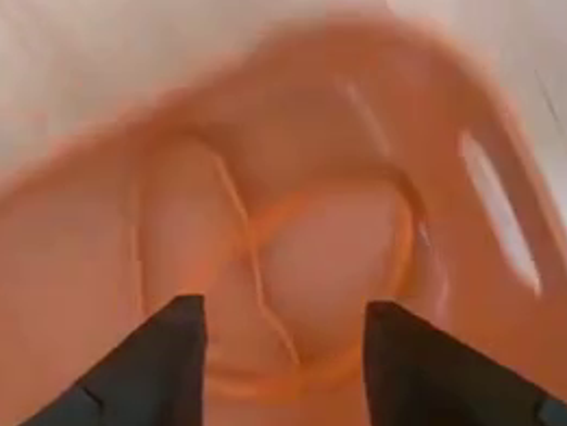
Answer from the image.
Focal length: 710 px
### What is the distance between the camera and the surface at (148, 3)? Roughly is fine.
16 cm from the camera.

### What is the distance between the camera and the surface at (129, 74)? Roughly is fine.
16 cm from the camera.

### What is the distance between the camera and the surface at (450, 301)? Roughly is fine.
17 cm from the camera.

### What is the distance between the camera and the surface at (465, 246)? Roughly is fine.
17 cm from the camera.

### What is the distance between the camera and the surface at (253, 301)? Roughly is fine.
18 cm from the camera.

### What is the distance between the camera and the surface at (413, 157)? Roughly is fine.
17 cm from the camera.

